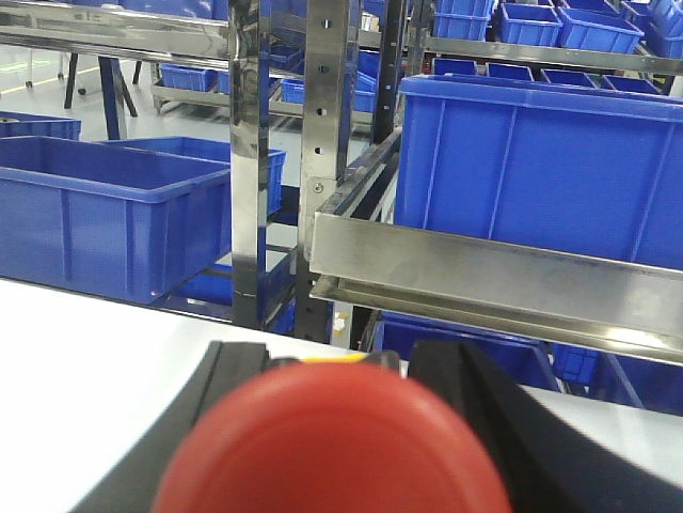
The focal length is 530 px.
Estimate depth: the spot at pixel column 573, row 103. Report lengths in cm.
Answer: 47.5 cm, roughly.
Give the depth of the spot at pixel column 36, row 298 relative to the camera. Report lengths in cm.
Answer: 68.5 cm or so.
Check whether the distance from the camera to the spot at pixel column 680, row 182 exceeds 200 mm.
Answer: Yes
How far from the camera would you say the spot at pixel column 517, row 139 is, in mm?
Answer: It's 513 mm away.
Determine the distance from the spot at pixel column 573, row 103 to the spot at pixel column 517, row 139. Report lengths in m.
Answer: Somewhere around 0.059 m.
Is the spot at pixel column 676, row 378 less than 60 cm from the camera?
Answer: No
